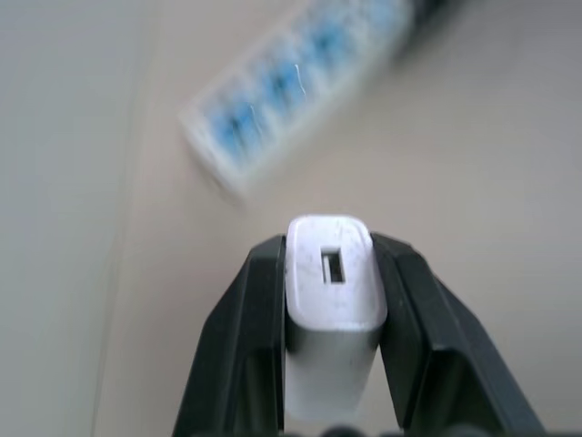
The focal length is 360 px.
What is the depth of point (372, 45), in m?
0.24
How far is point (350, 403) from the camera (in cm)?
9.5
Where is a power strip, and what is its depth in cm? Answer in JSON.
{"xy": [265, 105], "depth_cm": 24.4}
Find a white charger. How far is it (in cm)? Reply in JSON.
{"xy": [334, 290], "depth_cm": 8.0}
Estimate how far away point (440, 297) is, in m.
0.07
